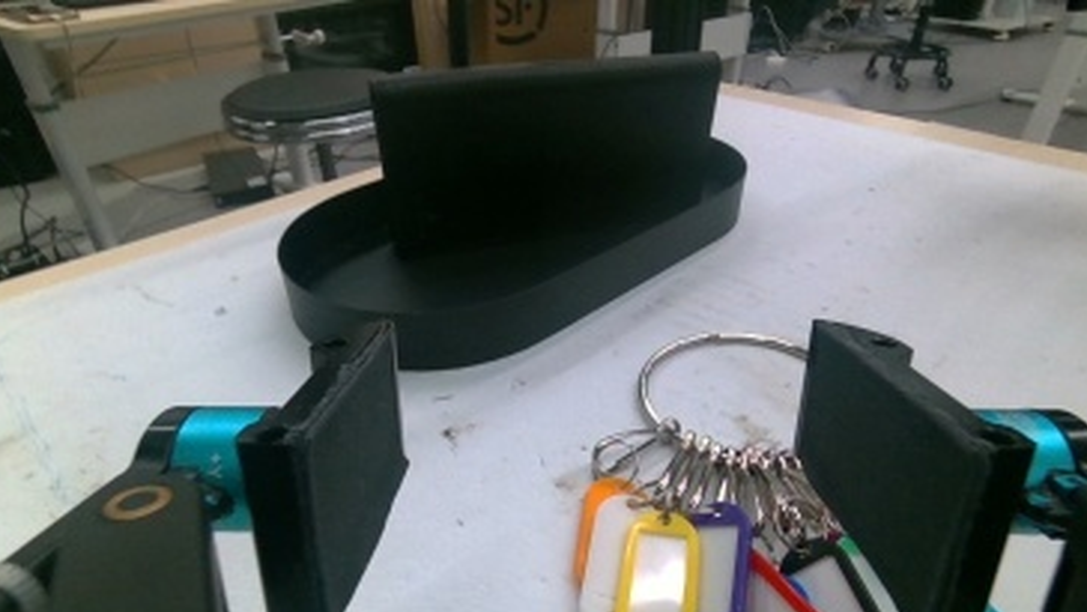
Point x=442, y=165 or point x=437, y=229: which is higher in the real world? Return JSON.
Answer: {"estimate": "point x=442, y=165"}
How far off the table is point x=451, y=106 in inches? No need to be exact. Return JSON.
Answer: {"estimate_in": 3}
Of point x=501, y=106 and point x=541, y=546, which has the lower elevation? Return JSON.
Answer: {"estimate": "point x=541, y=546"}
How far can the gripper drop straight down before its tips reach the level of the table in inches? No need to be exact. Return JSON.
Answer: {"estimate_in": 4}
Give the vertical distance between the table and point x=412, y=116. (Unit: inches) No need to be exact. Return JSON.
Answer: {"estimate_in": 3}
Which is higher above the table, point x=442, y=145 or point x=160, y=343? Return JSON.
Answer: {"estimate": "point x=442, y=145"}
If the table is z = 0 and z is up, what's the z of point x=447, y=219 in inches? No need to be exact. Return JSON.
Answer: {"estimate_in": 1}
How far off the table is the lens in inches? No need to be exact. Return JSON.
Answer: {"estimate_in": 7}
